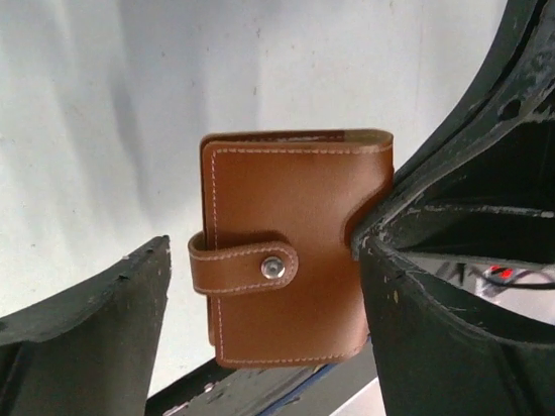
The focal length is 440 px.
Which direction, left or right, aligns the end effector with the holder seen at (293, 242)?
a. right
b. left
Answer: a.
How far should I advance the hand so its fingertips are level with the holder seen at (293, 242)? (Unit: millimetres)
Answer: 16 millimetres
